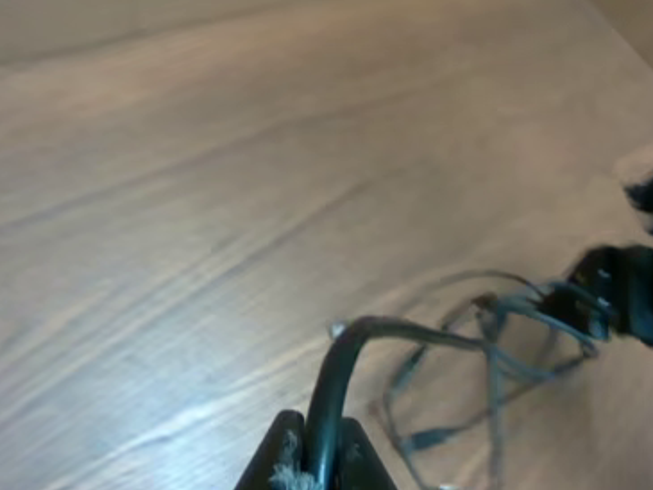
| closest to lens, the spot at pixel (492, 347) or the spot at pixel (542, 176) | the spot at pixel (492, 347) |
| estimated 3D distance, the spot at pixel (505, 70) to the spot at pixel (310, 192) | 38 cm |
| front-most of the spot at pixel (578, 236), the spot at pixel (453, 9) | the spot at pixel (578, 236) |
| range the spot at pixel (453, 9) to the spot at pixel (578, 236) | 37 cm |
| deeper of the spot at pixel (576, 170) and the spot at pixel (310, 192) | the spot at pixel (576, 170) |
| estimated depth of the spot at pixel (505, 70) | 80 cm |
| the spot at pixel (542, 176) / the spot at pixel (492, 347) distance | 26 cm |
